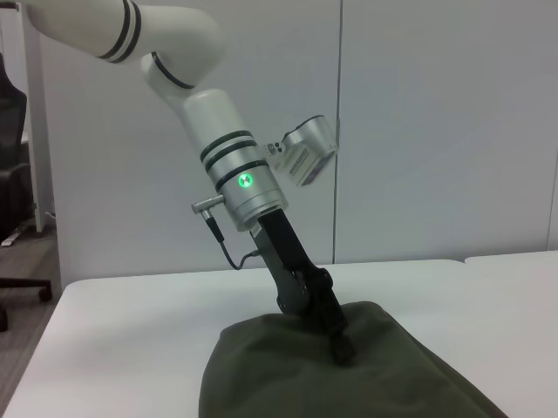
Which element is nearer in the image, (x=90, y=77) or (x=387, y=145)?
(x=90, y=77)

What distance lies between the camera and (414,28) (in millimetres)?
799

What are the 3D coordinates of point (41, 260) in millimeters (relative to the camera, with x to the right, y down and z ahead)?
(-1247, 259, 2738)

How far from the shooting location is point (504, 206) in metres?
0.905

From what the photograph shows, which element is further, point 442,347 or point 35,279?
point 35,279

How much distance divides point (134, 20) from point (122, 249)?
392mm

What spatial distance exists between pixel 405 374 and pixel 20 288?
2.335 meters

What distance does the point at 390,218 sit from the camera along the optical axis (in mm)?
856

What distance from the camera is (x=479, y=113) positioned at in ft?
2.805

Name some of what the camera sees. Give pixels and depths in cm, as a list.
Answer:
- cloth [366,374]: 47.8 cm
- office chair [13,175]: 225.6 cm
- grey partition wall [418,131]: 83.7 cm

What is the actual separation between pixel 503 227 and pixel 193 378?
63.5 cm

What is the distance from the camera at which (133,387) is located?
0.480 meters

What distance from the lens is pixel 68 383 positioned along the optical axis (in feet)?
1.599

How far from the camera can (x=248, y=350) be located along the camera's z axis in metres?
0.499

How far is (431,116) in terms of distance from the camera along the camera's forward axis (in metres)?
0.836

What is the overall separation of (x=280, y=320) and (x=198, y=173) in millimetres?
308

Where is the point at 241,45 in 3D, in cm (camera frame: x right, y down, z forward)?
(-5.9, -23.2, 74.6)

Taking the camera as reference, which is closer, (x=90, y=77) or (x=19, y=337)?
(x=90, y=77)
